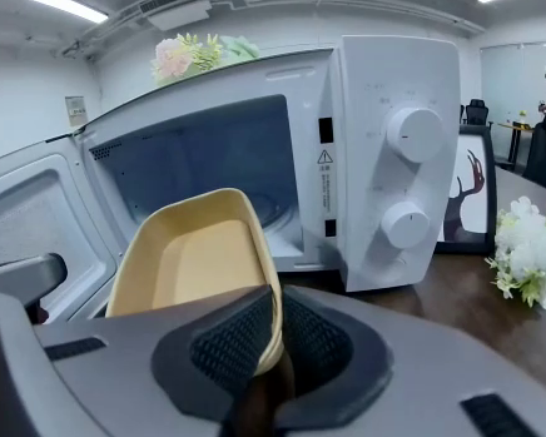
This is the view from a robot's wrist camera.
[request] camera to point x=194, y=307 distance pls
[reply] approximately 0.082 m
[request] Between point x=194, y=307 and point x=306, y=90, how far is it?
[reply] approximately 0.170 m
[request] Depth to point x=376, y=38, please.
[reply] approximately 0.081 m
